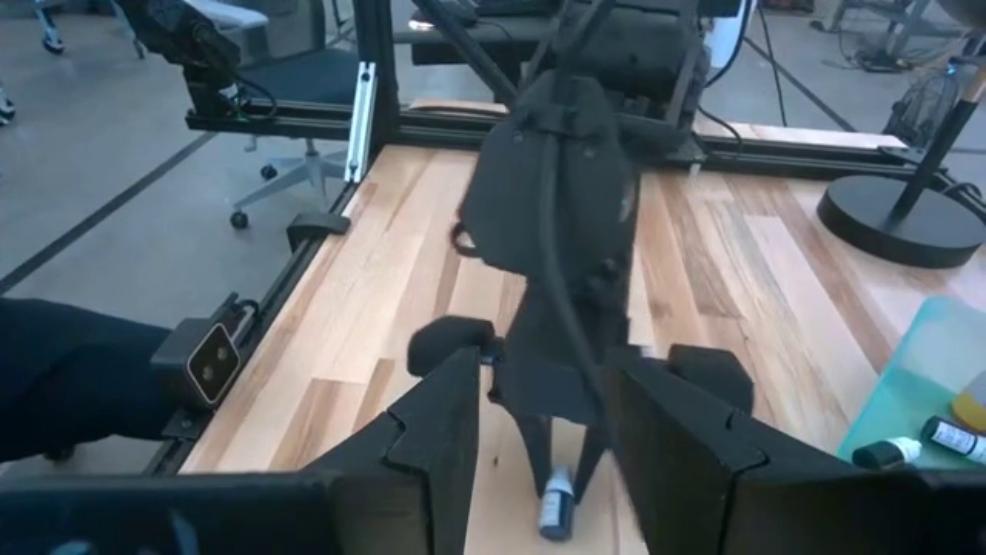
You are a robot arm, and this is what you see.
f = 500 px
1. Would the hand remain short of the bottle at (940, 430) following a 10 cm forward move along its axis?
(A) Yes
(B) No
(A)
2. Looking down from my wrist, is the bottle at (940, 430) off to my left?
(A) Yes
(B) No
(B)
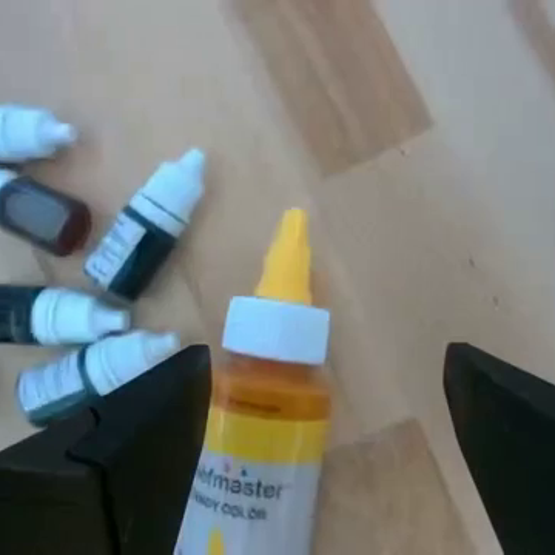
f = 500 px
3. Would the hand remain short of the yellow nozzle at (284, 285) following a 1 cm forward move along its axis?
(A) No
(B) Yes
(B)
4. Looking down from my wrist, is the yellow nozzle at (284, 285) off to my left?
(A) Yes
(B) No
(A)
